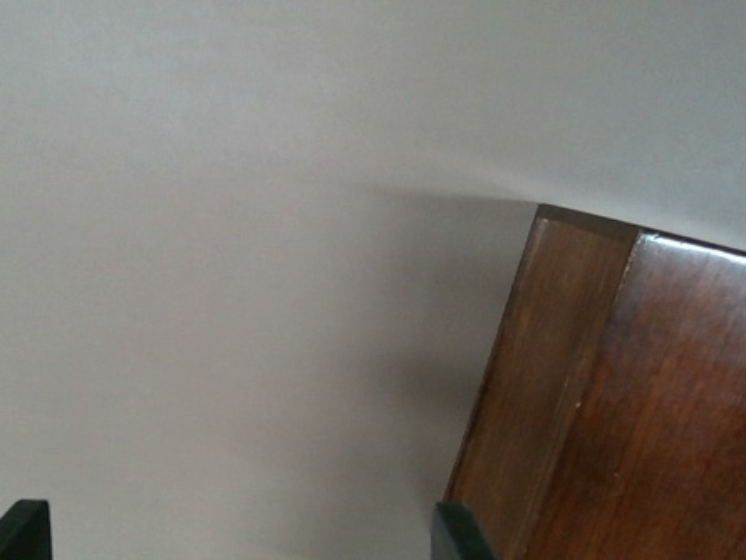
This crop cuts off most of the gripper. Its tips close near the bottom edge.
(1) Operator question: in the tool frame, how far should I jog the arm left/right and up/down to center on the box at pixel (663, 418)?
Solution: right by 24 cm, down by 4 cm
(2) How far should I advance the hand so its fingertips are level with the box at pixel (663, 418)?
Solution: approx. 23 cm
